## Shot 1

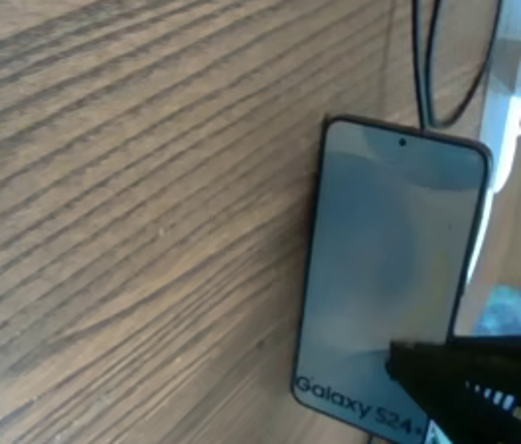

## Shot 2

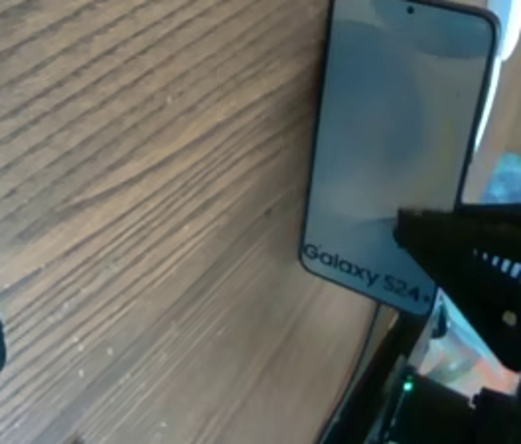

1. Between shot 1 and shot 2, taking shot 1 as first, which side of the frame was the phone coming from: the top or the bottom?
the bottom
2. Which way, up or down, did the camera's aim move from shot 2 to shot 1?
up
